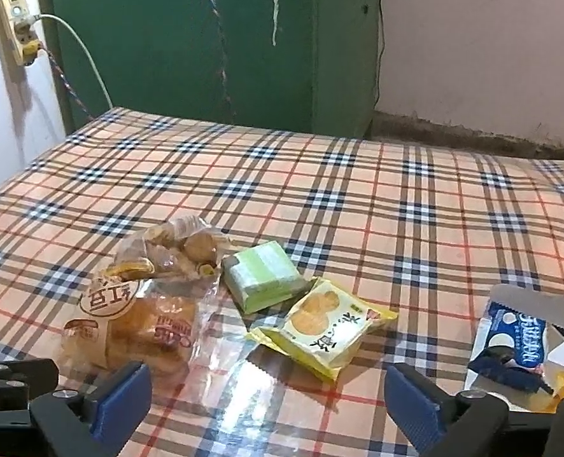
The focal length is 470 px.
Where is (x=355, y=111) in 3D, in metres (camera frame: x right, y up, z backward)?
(0.184, 0.294, -1.151)

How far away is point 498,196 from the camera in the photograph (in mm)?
491

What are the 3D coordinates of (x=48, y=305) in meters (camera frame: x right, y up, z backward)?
(-0.188, -0.061, -0.345)

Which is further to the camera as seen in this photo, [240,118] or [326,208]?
[240,118]

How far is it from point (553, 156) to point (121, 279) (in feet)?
5.248

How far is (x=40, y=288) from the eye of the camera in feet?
1.186

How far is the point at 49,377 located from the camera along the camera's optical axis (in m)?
0.181

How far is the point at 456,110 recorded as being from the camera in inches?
59.26

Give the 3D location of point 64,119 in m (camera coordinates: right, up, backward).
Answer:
(-0.510, 0.264, -1.013)

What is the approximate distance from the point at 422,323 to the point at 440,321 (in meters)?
0.014

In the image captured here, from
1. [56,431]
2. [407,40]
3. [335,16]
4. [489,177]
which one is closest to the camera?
[56,431]

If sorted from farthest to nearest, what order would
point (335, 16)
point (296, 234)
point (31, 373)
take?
1. point (335, 16)
2. point (296, 234)
3. point (31, 373)

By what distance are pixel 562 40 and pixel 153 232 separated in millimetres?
1496

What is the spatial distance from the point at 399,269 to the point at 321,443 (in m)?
0.182

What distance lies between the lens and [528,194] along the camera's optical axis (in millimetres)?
489

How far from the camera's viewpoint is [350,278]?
0.380m

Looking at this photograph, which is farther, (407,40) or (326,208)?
(407,40)

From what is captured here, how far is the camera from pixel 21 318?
332 millimetres

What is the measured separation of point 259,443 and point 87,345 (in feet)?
0.401

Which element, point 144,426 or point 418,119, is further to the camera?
point 418,119

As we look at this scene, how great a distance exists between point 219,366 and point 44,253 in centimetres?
22.0

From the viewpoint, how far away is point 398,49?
4.722ft

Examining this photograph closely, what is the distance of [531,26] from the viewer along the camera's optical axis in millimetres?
1266
